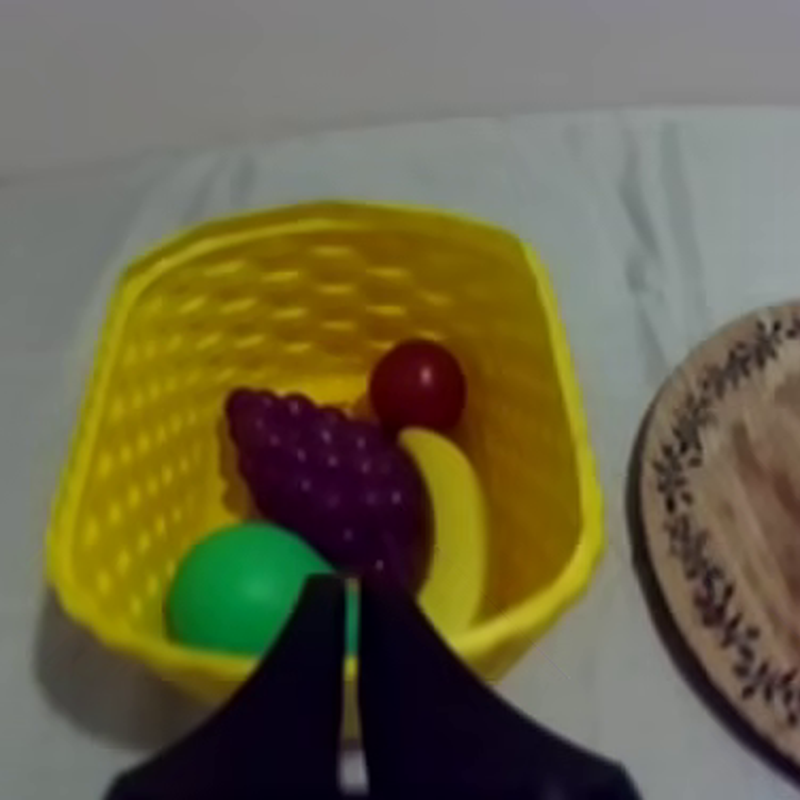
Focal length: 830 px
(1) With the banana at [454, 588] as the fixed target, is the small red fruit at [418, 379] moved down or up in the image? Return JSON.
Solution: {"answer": "down"}
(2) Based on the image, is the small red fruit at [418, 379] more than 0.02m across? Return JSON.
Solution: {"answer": true}
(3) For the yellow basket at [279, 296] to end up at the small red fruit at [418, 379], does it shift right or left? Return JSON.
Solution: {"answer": "right"}
